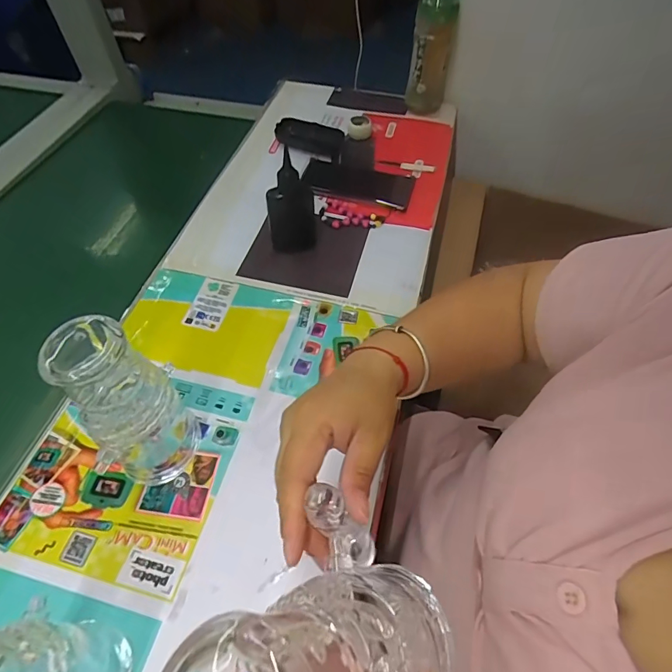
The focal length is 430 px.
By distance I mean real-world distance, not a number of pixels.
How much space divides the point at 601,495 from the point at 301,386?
0.954 ft

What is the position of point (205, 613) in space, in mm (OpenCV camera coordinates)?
(-103, 219, 342)

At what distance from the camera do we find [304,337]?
50.1 centimetres

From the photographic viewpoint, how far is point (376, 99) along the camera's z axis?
31.23 inches

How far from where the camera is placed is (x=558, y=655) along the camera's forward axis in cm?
22.1

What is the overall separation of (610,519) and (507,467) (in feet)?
0.260

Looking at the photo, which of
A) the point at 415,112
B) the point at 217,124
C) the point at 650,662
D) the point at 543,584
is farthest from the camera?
the point at 217,124

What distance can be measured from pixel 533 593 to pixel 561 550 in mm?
30

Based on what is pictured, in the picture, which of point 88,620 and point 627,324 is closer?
point 627,324

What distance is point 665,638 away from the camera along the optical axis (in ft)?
0.658

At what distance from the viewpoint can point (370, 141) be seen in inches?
28.20

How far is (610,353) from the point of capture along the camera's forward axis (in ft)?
0.876

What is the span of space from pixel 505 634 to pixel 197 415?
12.61 inches

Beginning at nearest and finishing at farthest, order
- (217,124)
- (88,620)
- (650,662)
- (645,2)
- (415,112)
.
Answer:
(650,662), (88,620), (645,2), (415,112), (217,124)

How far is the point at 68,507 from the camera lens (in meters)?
0.388

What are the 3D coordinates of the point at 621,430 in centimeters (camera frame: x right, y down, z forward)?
(15.8, 5.2, 24.0)

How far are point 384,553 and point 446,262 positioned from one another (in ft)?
1.961

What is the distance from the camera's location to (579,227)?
87.4 cm

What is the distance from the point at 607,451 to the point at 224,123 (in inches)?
34.63

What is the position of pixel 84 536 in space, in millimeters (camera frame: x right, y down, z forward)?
(-217, 173, 375)

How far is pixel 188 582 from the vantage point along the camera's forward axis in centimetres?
35.7

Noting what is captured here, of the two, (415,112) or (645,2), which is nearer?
(645,2)

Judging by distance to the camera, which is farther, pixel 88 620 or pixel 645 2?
pixel 645 2
